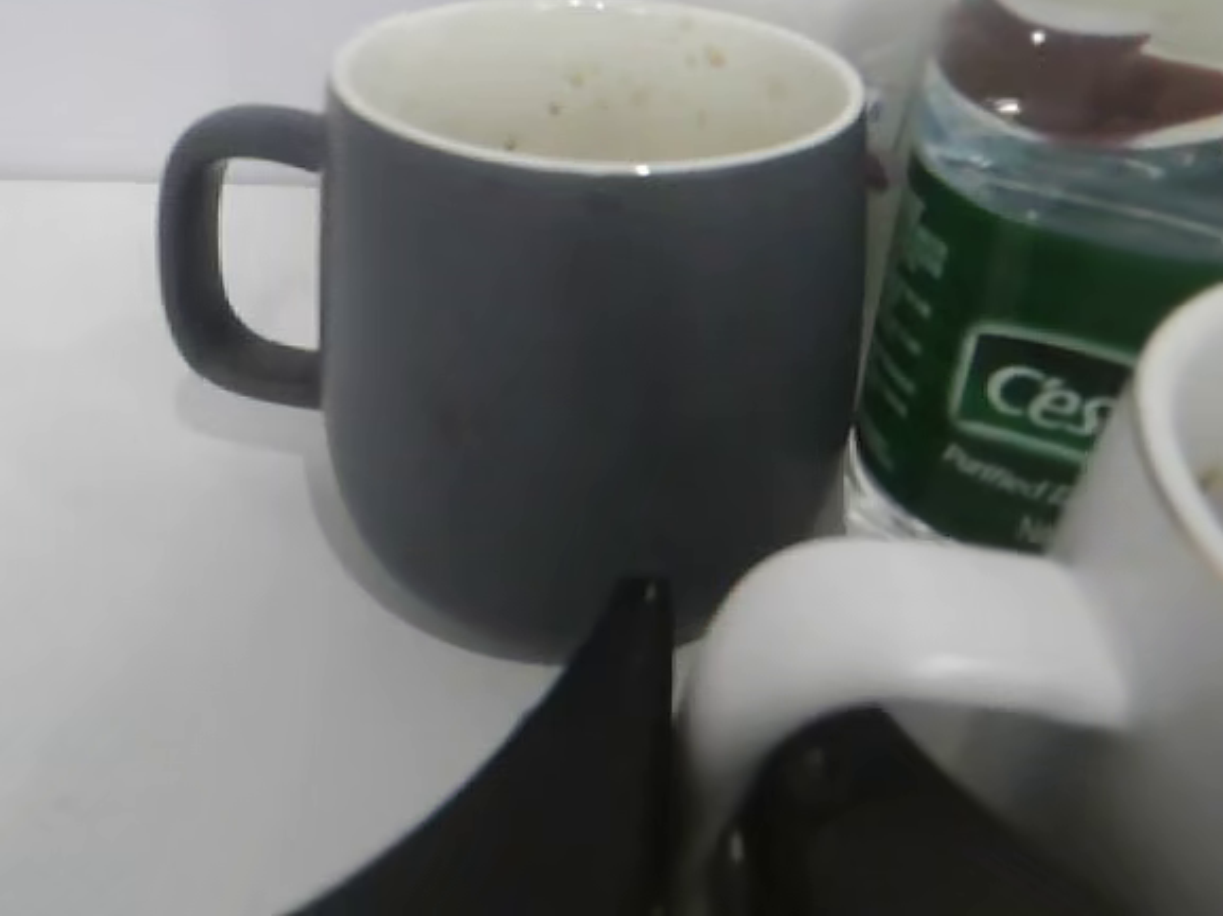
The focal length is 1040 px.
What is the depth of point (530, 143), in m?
0.187
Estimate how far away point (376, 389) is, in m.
0.145
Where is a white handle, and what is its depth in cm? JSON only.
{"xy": [912, 630], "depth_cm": 7.6}
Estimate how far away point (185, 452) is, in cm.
20.2
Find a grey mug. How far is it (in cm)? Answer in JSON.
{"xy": [575, 323], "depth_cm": 12.9}
